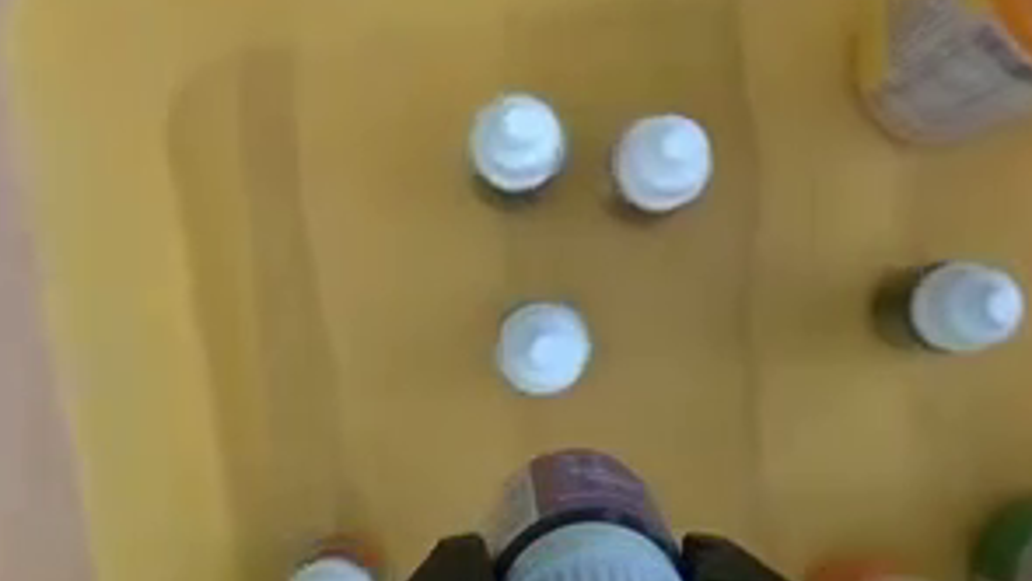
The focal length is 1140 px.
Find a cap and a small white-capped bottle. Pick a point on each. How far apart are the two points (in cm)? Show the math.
Cap: at (662, 155), depth ≈ 21.3 cm
Small white-capped bottle: at (516, 145), depth ≈ 21.2 cm
Gap in the image plane ≈ 2.8 cm
Depth gap = 21.3 - 21.2 = 0.1 cm
Straight-line distance = √(gap in the image plane² + depth gap²) = √(2.8² + 0.1²) = 2.8 cm
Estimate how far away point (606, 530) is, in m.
0.097
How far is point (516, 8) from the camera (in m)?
0.253
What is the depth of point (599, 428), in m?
0.259
